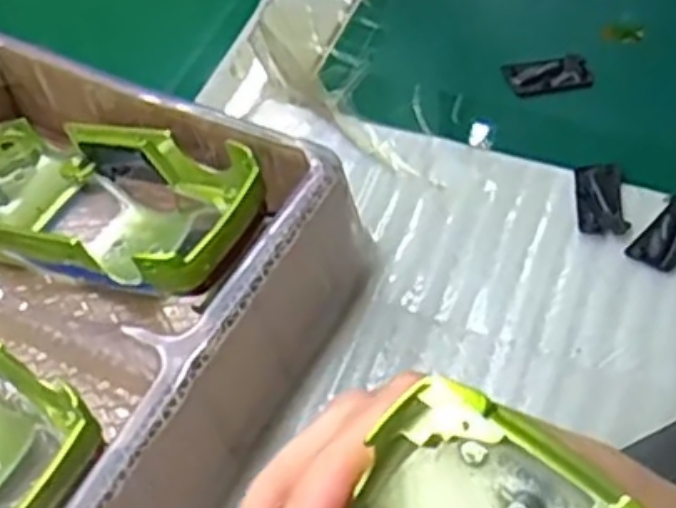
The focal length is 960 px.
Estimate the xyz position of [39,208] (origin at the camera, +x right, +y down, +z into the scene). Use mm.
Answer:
(-108, -17, 353)

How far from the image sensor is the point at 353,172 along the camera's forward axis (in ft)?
1.20

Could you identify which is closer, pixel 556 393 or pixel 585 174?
pixel 556 393

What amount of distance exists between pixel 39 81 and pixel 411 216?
0.474 feet

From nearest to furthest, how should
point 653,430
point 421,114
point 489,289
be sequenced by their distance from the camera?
point 653,430
point 489,289
point 421,114

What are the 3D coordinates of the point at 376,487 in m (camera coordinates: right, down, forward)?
(0.007, 0.042, 0.174)

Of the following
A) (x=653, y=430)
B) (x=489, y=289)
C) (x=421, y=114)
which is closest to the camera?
(x=653, y=430)

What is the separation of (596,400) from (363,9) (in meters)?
0.21

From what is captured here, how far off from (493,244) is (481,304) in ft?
0.08

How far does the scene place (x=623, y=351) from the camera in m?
0.31

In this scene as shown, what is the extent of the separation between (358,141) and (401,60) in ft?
0.17

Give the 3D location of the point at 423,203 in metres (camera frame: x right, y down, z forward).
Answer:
(0.031, -0.019, 0.350)

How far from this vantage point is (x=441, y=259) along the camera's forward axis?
0.33 meters

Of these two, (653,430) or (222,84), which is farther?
(222,84)

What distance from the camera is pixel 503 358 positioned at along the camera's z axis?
12.24 inches

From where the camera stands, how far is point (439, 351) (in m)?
0.31

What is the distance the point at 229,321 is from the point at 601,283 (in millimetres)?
130

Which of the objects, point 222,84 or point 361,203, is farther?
point 222,84

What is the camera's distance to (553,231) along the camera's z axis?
335 millimetres

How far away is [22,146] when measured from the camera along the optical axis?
37.1 centimetres

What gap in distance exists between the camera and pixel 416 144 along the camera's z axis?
14.54 inches

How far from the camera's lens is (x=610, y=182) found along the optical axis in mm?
346
